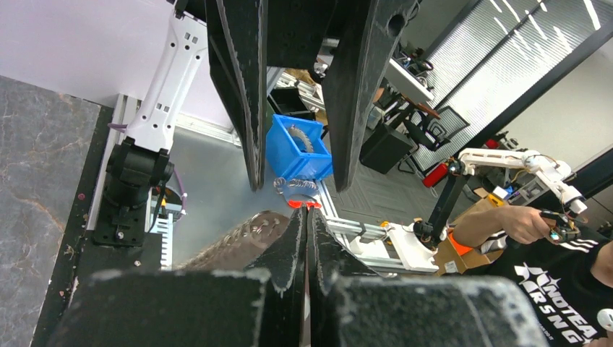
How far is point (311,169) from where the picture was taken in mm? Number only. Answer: 892
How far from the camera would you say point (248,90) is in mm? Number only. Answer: 128
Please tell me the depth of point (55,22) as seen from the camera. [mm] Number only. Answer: 586
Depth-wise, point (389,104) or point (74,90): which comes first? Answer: point (74,90)
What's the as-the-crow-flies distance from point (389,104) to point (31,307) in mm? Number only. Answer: 4199
